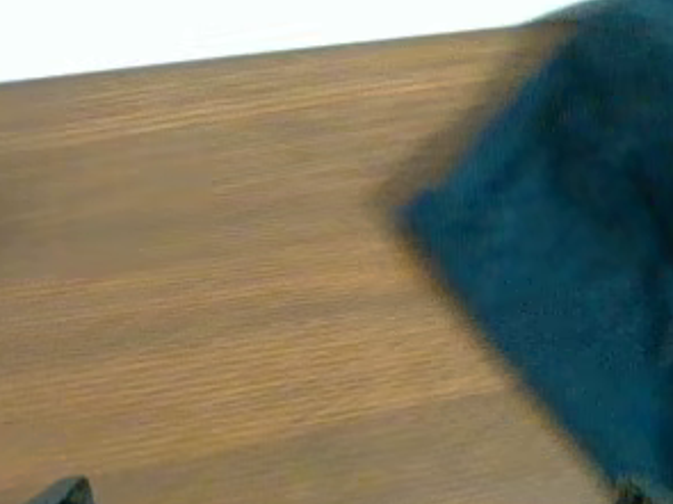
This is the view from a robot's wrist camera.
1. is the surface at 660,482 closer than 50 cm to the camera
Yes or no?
Yes
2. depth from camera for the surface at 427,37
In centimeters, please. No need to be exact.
31
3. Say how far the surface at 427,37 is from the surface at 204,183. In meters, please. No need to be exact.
0.11
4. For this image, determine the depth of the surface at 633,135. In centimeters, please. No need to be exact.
29
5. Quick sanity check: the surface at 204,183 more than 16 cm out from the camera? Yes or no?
Yes
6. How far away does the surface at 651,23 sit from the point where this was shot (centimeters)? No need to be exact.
30
